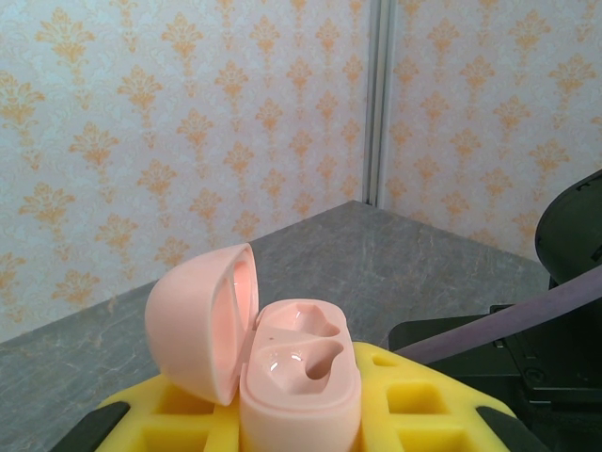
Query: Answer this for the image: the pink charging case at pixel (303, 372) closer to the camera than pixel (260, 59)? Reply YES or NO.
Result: YES
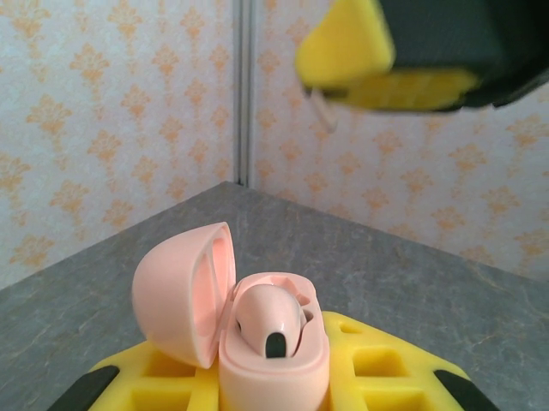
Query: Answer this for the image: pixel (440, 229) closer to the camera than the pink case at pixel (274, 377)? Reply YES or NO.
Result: NO
